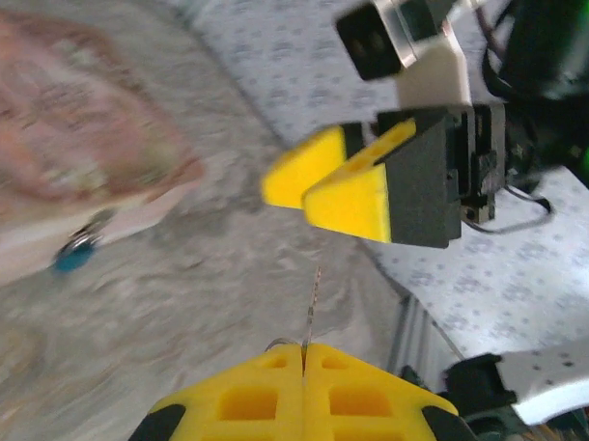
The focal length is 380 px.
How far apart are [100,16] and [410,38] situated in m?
0.514

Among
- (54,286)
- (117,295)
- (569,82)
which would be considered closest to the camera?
(569,82)

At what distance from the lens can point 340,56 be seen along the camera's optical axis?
0.695 metres

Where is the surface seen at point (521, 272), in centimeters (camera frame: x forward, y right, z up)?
(68.4, 41.7, -9.5)

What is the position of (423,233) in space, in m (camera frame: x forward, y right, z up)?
(0.170, 0.058, -0.006)

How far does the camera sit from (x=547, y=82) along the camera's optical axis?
209 mm

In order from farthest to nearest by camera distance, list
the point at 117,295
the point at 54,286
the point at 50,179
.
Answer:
the point at 117,295
the point at 54,286
the point at 50,179

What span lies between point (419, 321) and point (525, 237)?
0.798 ft

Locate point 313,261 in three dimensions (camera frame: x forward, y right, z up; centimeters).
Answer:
(56.7, 2.8, -6.2)

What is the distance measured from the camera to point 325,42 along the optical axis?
0.697m

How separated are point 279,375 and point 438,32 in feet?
0.605

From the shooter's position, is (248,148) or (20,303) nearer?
(20,303)

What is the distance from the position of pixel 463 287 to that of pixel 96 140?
68.6cm

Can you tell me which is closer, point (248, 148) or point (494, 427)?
point (494, 427)

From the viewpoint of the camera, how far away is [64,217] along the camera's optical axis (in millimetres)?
225

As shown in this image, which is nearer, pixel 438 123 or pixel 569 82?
pixel 438 123

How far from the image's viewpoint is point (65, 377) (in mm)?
253

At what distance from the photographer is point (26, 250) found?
226 mm

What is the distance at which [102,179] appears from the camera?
0.859 feet

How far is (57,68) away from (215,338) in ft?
0.860

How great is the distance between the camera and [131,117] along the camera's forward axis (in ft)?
1.051

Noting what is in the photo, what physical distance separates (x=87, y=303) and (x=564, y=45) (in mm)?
355

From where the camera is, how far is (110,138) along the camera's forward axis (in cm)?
28.9
